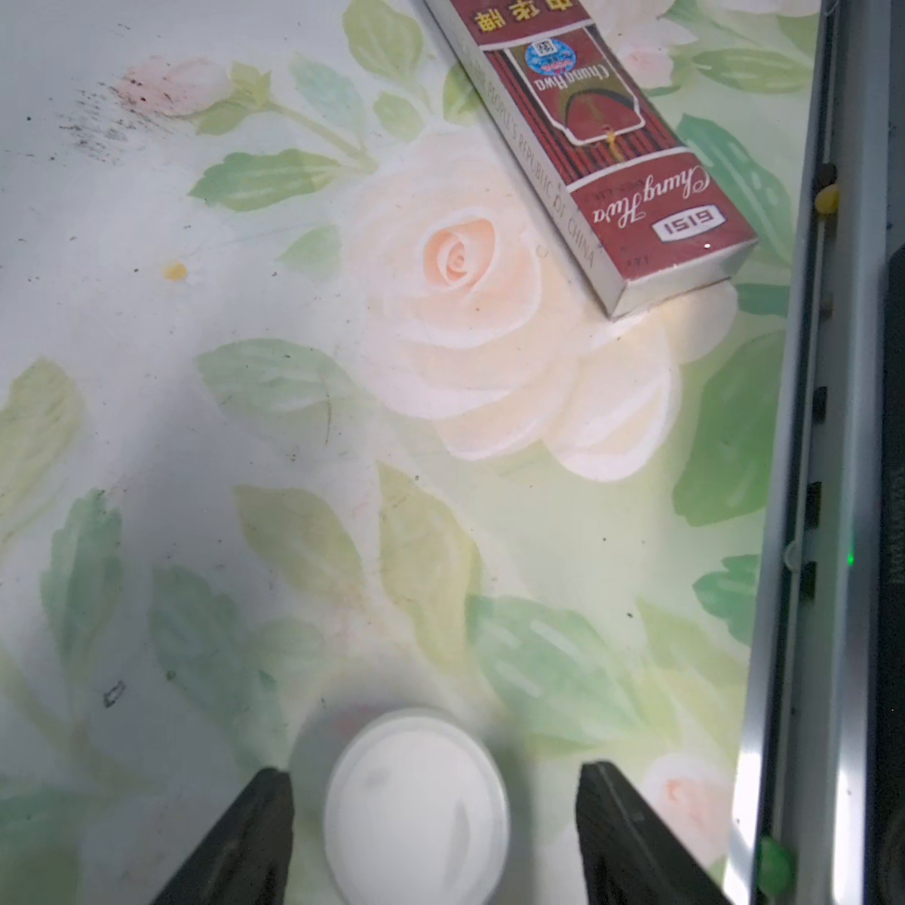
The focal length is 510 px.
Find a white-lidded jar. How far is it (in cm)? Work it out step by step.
Location: (417, 808)
Edge pixels: (323, 806), (508, 806)
Apparent size = 508 − 323 = 185 px
Physical size ≈ 3.4 cm
Depth = focal length × physical size / apparent size = 510 × 3.4 / 185 = 9.4 cm
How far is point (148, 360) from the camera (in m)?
0.16
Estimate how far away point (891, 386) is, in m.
0.15
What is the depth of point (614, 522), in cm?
14.1
